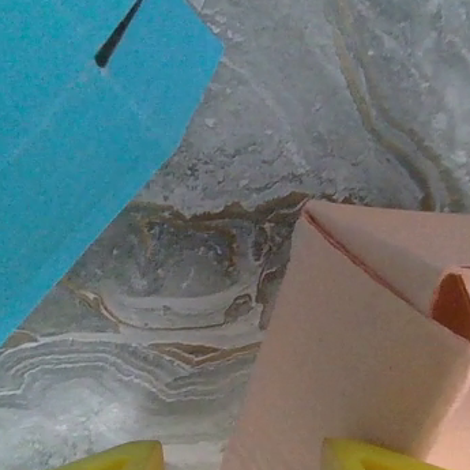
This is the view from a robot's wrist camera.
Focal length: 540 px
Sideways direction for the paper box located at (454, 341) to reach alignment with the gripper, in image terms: left.
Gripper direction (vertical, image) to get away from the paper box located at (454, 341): down.
